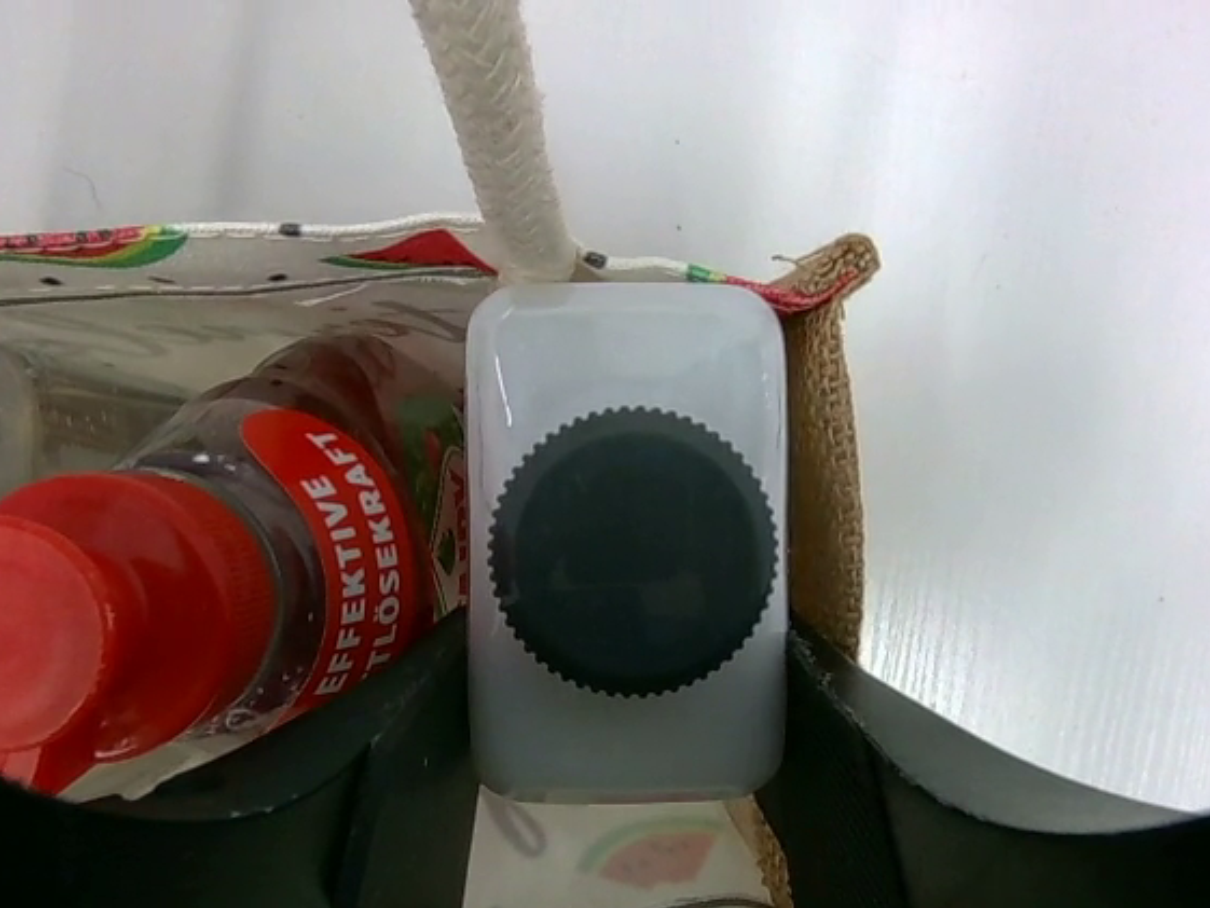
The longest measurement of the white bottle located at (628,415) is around 0.070 metres.
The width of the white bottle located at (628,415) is 0.041 metres.
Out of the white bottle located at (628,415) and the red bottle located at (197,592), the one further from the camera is the white bottle.
